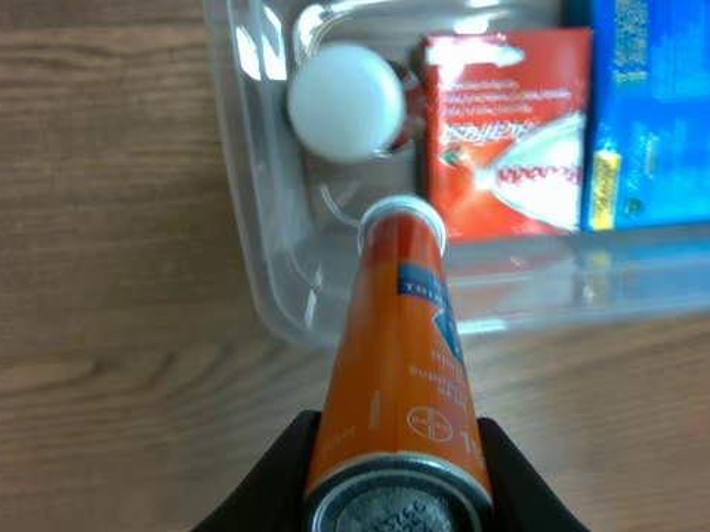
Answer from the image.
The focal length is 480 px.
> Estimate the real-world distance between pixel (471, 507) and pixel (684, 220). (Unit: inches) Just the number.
8.6
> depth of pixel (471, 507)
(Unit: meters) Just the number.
0.065
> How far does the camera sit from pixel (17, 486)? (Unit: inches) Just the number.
11.8
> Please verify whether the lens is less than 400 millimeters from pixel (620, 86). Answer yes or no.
yes
